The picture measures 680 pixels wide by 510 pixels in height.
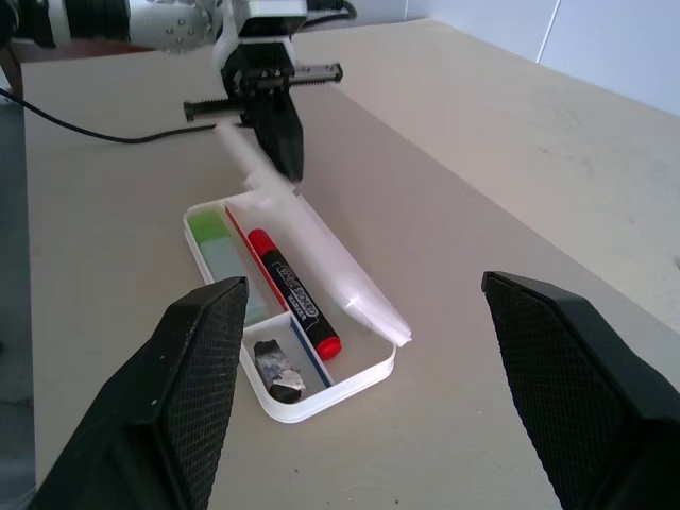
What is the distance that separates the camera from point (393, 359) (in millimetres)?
258

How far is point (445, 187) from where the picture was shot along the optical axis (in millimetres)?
427

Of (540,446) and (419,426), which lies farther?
(419,426)

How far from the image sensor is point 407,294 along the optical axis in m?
0.316

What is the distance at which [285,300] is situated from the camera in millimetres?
287

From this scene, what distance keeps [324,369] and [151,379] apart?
0.197m

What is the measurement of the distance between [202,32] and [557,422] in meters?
0.357

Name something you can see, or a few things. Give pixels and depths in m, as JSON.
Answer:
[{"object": "marker", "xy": [296, 300], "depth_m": 0.285}]

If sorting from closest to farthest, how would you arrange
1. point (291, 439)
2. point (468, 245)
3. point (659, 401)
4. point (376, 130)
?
point (659, 401)
point (291, 439)
point (468, 245)
point (376, 130)

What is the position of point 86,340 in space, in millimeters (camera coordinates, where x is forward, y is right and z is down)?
(273, -166, 58)

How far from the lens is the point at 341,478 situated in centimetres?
22.0

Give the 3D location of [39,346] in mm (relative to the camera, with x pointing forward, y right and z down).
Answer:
(268, -194, 61)

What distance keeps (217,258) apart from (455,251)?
195 mm

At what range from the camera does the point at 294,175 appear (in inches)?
12.11

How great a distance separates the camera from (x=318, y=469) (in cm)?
22.4

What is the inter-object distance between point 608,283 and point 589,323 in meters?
0.317

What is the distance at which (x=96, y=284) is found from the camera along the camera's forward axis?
0.308 m

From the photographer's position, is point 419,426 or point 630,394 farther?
point 419,426
